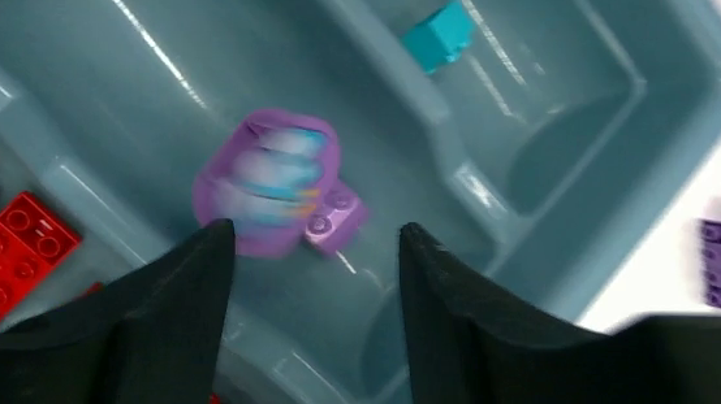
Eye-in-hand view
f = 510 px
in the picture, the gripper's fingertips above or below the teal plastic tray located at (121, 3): Below.
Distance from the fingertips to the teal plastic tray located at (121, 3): 16.1 cm.
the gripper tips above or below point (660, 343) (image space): Above.
